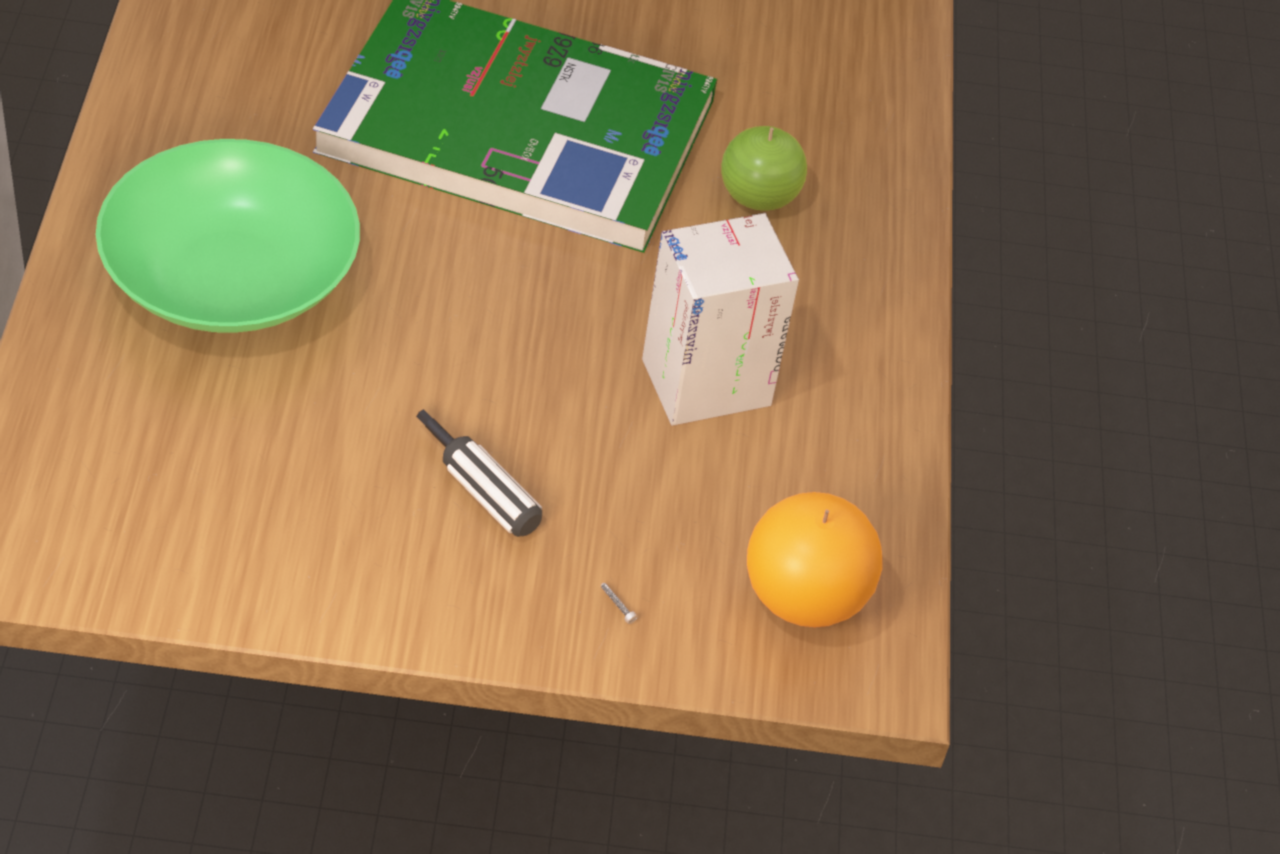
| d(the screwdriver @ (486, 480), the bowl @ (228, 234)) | 0.28 meters |
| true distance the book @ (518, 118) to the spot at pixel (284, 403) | 0.30 meters |
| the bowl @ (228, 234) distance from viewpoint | 1.65 meters |
